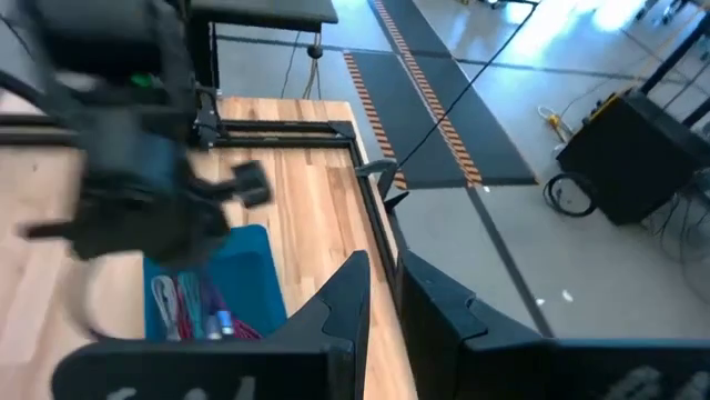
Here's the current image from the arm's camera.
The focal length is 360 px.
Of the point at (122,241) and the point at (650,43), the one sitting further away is the point at (650,43).
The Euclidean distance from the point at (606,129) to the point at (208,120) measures 2.45 metres.
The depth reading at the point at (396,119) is 2.52 metres.
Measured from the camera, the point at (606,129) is 2.27 metres away.
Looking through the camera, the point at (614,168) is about 2.28 metres away.
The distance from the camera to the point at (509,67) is 3.53 metres.
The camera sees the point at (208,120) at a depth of 0.77 metres.
